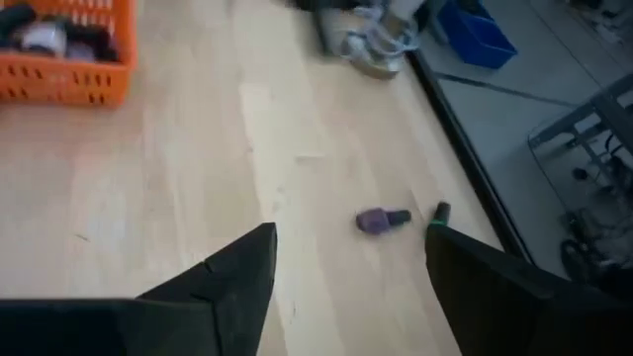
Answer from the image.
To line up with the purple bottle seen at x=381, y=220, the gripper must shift right.
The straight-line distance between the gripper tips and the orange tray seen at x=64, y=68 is 24.3cm.
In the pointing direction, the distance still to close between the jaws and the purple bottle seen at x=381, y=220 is 18.6cm.
